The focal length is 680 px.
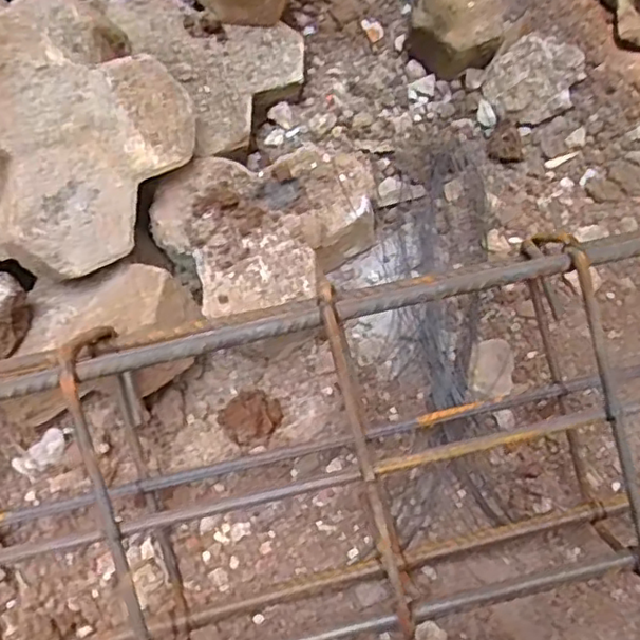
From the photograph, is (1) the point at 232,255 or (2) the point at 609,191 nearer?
(1) the point at 232,255

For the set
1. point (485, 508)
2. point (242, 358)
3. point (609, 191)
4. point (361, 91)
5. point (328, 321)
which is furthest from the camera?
point (361, 91)

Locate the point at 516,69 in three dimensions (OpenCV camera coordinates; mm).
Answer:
(212, -270, 717)

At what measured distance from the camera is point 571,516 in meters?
0.53

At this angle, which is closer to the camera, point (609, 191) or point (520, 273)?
point (520, 273)

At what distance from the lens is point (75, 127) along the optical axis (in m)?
0.55

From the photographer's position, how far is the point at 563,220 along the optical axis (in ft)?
2.18

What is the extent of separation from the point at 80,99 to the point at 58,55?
0.03 meters

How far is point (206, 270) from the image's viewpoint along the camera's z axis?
591 mm

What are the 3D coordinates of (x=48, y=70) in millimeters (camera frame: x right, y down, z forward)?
(-202, -187, 528)

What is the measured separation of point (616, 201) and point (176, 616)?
0.56m

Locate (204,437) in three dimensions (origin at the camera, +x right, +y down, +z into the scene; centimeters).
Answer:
(-9.6, 9.9, 58.7)

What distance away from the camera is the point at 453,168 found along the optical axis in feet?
2.27

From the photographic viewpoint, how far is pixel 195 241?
60.1 centimetres

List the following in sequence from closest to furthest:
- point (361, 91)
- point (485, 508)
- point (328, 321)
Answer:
point (328, 321) < point (485, 508) < point (361, 91)

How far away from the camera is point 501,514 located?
562mm

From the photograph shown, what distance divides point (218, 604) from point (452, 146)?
0.50 metres

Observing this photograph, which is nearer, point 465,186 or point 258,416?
point 258,416

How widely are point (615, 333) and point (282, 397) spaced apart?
315 mm

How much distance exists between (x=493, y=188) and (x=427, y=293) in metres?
0.32

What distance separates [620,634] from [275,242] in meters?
0.43

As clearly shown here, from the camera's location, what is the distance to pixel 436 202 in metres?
0.67

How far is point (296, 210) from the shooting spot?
600 mm
